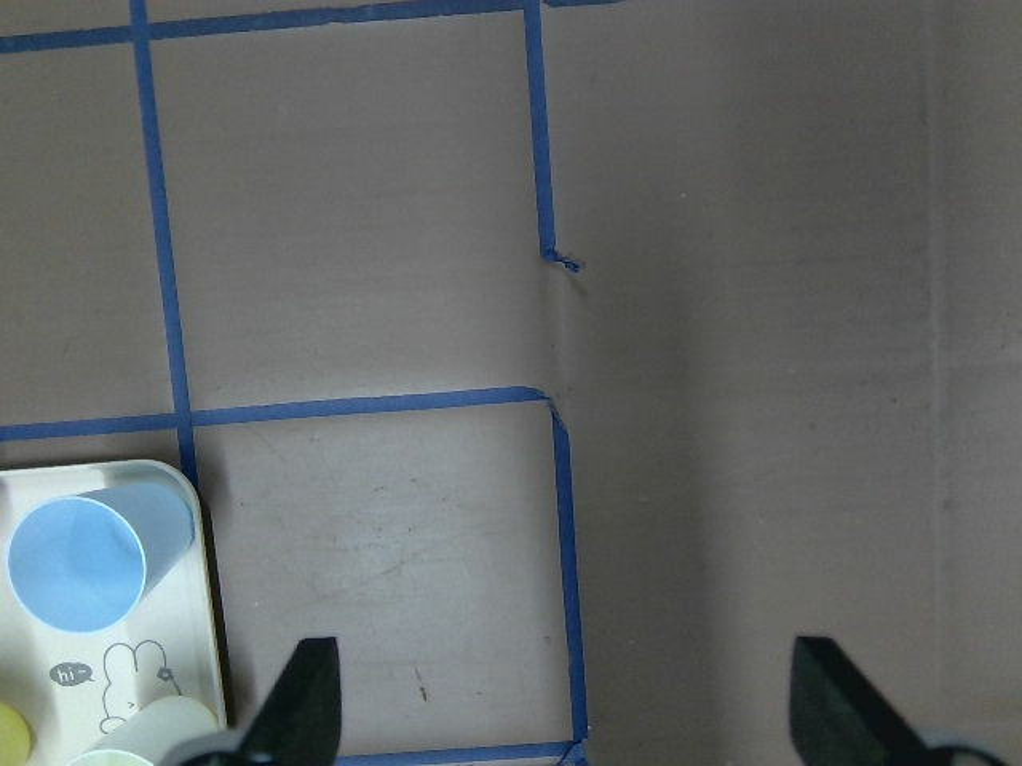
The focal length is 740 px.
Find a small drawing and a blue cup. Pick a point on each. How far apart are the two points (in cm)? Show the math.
Small drawing: pixel (69, 674), depth ≈ 49.2 cm
Blue cup: pixel (90, 551), depth ≈ 45.7 cm
Gap across the image ≈ 9.7 cm
Depth gap = 49.2 - 45.7 = 3.5 cm
Total distance = sqrt(gap across the image^2 + depth gap^2) = sqrt(9.7^2 + 3.5^2) = 10.3 cm
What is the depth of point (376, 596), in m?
0.485
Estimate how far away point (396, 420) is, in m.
0.474
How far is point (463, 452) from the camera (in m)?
0.475
